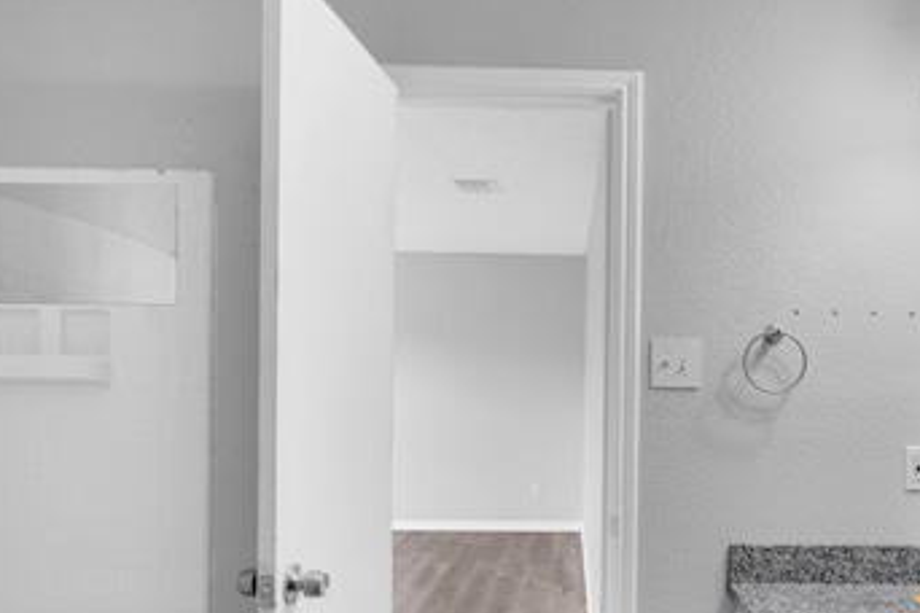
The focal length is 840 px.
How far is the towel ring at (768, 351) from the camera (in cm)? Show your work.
Opposite edges: (775, 324), (775, 396)
Real size ≈ 17.8 cm
Size in the image = 396 − 324 = 72 px
Depth = focal length × real size / size in the image = 840 × 17.8 / 72 = 207.7 cm
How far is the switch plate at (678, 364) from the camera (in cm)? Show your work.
Opposite edges: (648, 364), (703, 364)
Real size ≈ 13.6 cm
Size in the image = 703 − 648 = 55 px
Depth = focal length × real size / size in the image = 840 × 13.6 / 55 = 207.7 cm
